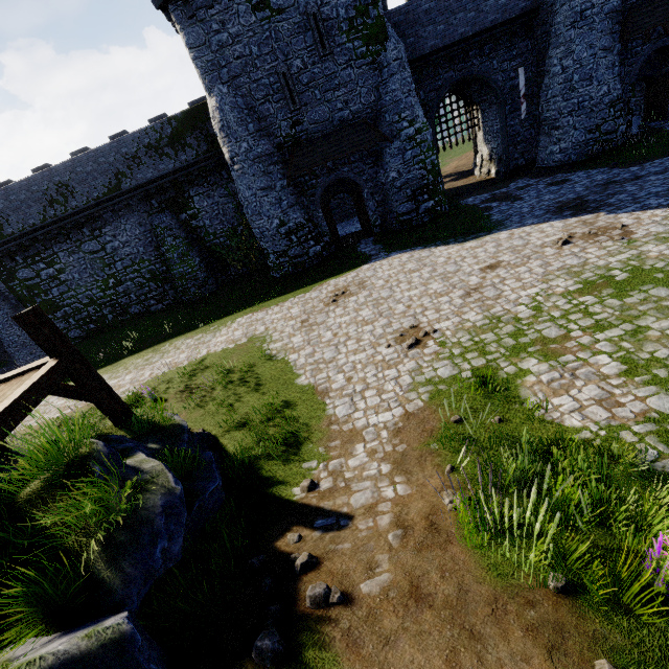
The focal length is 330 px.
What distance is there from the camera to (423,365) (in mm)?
8922

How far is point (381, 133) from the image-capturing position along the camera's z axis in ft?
60.4

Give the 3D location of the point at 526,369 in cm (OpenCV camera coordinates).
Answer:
(435, 79, 758)

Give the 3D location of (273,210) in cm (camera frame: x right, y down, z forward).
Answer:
(-353, -715, 1931)

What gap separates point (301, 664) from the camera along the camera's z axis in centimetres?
338

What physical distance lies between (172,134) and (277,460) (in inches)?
828

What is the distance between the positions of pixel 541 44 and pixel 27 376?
2999cm

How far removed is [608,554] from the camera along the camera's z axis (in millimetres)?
4156

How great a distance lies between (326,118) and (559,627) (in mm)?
21437

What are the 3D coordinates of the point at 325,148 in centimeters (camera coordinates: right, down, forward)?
(-50, -1036, 1867)

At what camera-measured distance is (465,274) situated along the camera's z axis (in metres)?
12.4

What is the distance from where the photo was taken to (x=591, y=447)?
5.43 meters

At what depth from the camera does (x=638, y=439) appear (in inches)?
214

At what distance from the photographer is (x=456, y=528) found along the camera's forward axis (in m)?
4.79

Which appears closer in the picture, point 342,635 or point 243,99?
point 342,635

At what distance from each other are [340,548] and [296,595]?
2.97 ft

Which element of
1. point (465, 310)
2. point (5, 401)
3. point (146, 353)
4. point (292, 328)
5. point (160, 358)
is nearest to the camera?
point (5, 401)

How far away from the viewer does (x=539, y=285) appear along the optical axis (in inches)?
400

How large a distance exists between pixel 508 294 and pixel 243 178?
50.7 ft

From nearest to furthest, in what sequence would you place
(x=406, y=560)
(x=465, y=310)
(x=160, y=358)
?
(x=406, y=560) < (x=465, y=310) < (x=160, y=358)

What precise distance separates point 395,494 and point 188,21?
21934 mm

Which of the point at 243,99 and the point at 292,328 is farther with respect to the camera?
the point at 243,99
